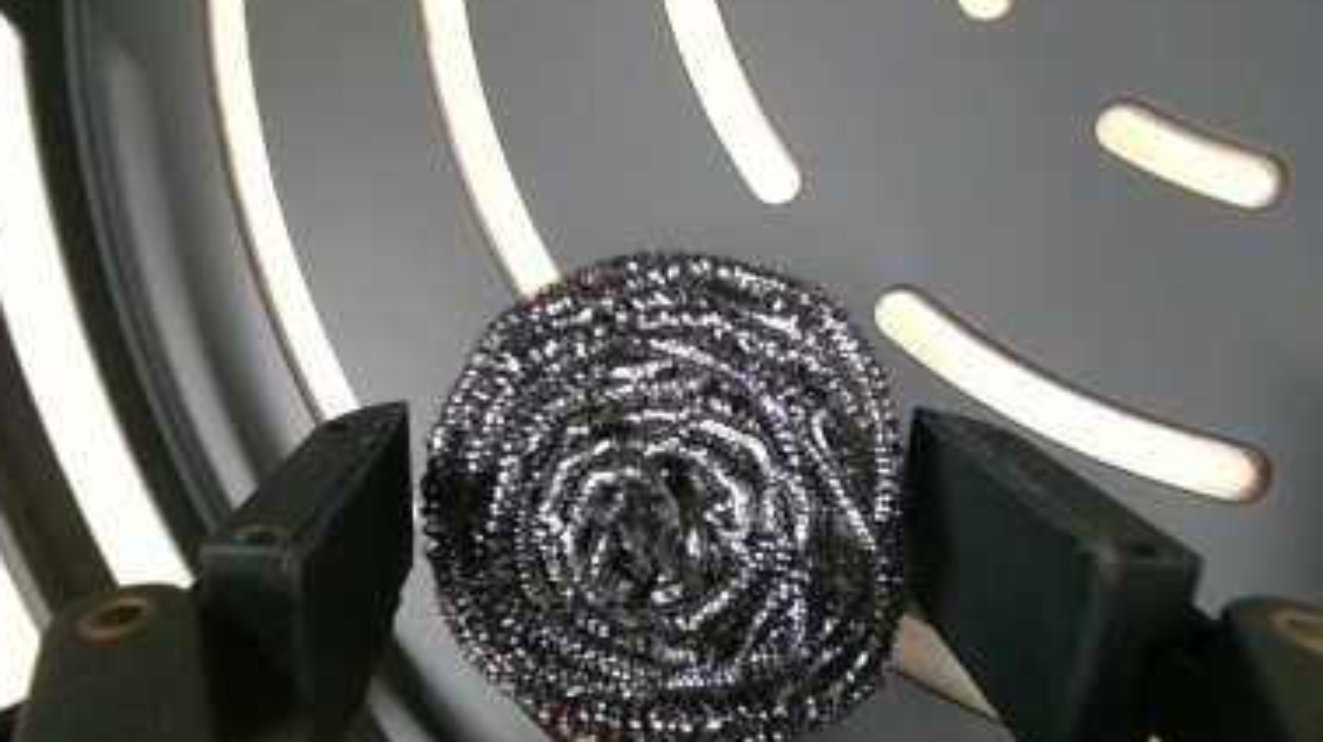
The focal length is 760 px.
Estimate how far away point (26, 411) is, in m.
0.105
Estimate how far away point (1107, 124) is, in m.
0.111
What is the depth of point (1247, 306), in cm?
10.7
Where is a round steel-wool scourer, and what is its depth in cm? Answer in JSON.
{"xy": [659, 488], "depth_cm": 7.3}
